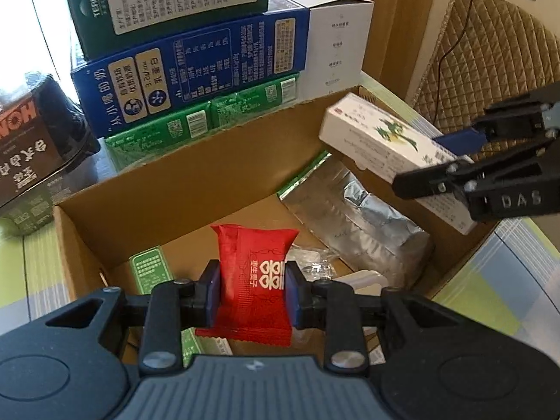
**Need the closer of the silver foil pouch at (372,236) and the red sachet at (252,312) to the camera.**
red sachet

**width of the silver foil pouch at (372,236), in metres? A rough figure will do. Just the number.**
0.07

